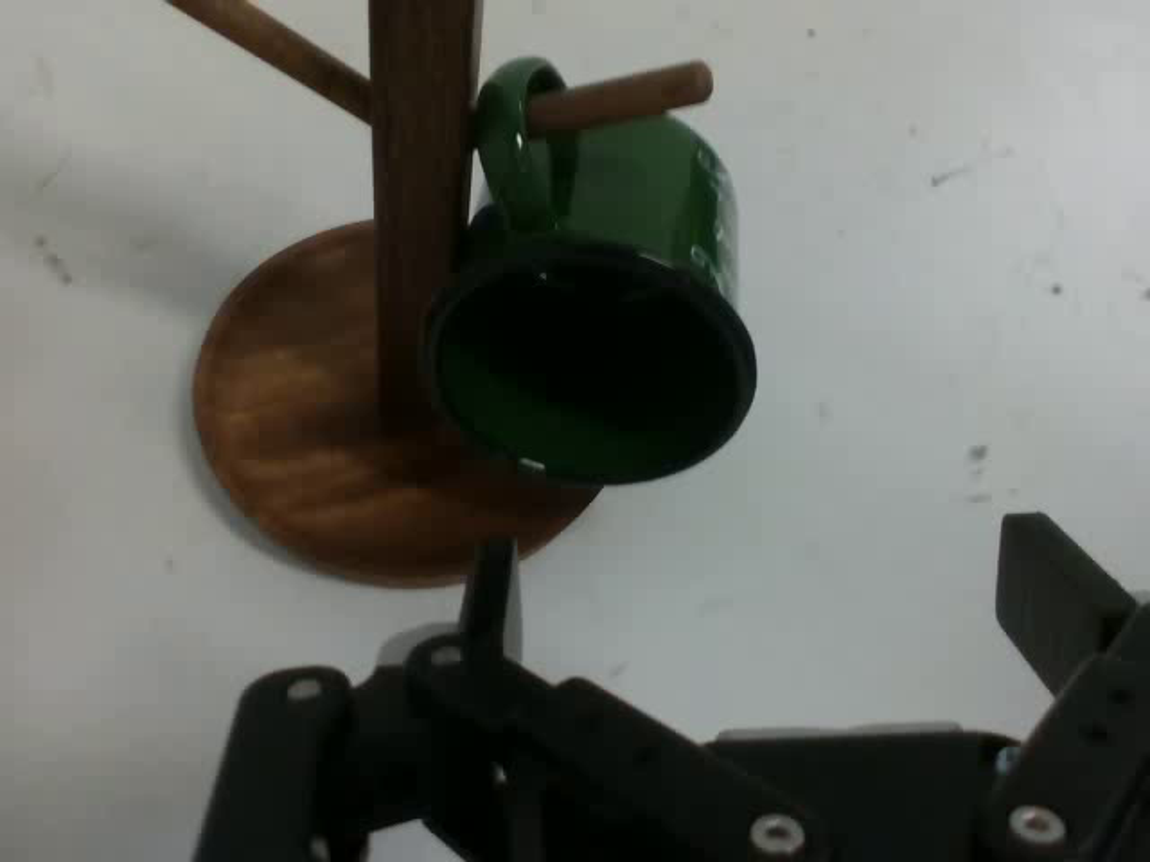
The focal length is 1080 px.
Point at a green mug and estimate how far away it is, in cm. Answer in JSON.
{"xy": [593, 351], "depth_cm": 34.5}
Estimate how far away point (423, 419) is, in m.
0.357
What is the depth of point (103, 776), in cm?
30.6
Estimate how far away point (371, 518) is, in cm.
34.5
